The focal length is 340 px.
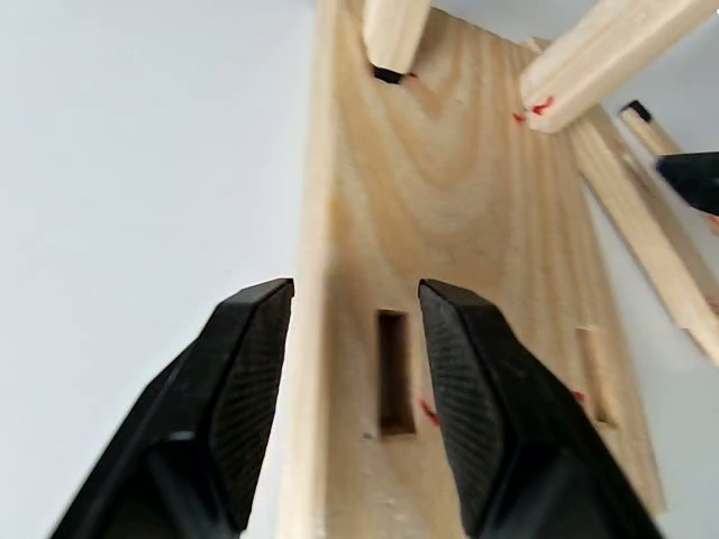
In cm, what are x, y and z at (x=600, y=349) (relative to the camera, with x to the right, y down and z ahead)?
(11.7, 3.4, 16.4)

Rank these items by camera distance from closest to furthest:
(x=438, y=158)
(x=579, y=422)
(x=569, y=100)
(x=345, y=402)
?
(x=579, y=422)
(x=345, y=402)
(x=438, y=158)
(x=569, y=100)

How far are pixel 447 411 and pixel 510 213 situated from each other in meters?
0.107

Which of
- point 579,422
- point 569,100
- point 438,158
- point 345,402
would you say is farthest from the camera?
point 569,100

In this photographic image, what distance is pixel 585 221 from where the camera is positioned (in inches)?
6.89

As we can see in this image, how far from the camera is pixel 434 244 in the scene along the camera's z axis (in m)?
0.128

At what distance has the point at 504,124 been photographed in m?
0.175

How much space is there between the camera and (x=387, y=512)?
3.89 inches

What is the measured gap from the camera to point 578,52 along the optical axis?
17.6 centimetres

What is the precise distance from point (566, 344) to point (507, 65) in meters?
0.170

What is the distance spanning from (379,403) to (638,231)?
21.3 cm

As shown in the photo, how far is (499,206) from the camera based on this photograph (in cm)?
14.9

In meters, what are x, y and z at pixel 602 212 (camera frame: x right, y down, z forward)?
(0.170, -0.045, 0.236)

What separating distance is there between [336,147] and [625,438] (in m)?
0.175

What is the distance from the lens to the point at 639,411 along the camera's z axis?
0.159 metres

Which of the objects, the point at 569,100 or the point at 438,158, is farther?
the point at 569,100

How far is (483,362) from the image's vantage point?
0.060 meters

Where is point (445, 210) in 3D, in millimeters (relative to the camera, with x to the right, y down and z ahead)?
(35, -27, 134)

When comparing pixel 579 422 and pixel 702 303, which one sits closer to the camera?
pixel 579 422

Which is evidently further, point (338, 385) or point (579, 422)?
point (338, 385)

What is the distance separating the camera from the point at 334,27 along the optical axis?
0.553ft

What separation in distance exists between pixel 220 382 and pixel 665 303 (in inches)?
10.92

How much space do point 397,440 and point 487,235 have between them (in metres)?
0.086
